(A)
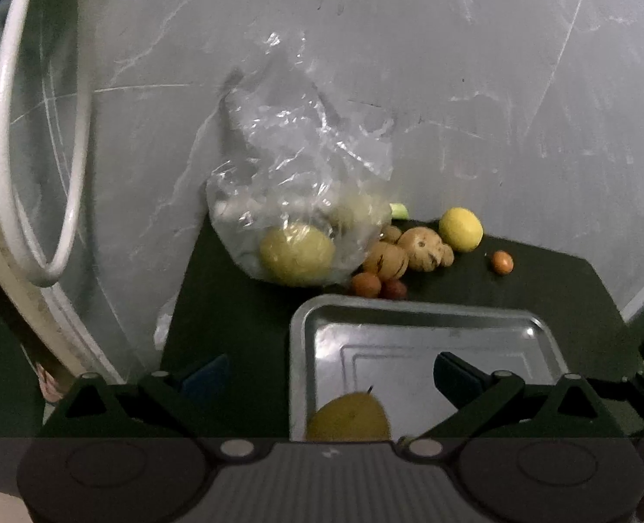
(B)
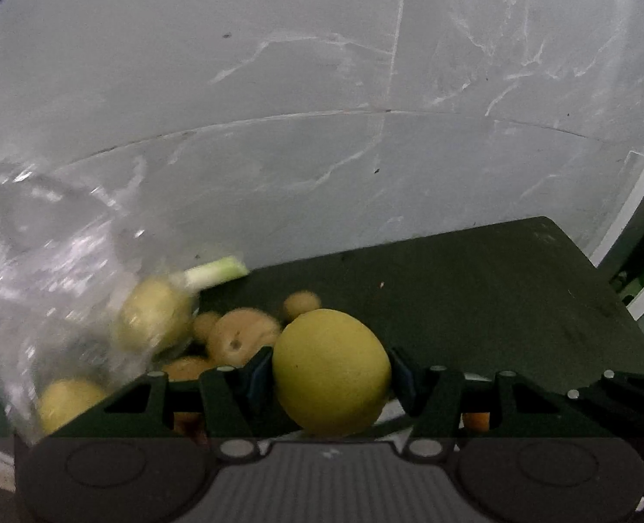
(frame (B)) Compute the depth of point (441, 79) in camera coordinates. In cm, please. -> about 21.2 centimetres
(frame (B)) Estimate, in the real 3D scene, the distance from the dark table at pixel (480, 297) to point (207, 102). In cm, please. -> about 28.8 centimetres
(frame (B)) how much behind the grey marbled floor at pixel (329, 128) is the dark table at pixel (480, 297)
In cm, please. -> about 7.1 centimetres
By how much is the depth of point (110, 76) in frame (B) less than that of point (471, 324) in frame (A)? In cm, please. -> 18.2 centimetres
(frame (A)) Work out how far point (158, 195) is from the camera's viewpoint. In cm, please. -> about 37.6 centimetres
